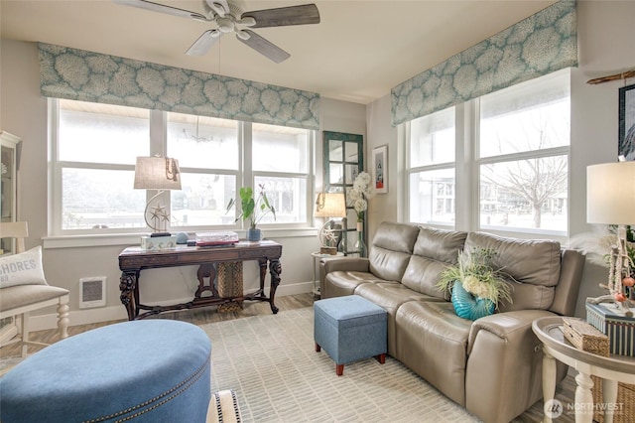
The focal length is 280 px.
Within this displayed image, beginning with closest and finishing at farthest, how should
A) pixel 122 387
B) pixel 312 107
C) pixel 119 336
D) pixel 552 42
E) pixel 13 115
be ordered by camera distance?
pixel 122 387
pixel 119 336
pixel 552 42
pixel 13 115
pixel 312 107

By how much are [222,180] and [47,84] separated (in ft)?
6.26

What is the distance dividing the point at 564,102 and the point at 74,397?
3532 millimetres

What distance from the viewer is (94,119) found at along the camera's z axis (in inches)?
122

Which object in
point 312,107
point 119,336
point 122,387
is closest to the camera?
point 122,387

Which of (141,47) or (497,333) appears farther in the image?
(141,47)

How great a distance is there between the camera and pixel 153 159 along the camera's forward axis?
2746 mm

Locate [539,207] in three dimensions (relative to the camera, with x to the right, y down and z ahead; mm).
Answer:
(1951, -39, 2447)

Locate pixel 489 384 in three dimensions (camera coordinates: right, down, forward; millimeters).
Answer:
(952, 958, 1538)

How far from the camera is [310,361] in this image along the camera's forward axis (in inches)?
89.3

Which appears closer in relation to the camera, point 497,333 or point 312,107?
point 497,333

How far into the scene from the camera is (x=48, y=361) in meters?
1.23

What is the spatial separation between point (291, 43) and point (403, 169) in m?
2.15

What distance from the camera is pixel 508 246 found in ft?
6.97

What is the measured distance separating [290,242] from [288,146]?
1.40 m

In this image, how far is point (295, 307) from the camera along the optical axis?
3.50m

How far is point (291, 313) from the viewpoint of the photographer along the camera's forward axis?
3.30 metres

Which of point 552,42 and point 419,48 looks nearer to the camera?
point 552,42

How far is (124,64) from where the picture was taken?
10.0 ft

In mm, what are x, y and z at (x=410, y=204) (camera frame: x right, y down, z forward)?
(1280, -103, 3836)

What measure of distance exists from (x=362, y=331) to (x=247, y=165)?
257 centimetres

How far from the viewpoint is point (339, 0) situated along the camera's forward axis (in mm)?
2139

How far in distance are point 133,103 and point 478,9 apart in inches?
137
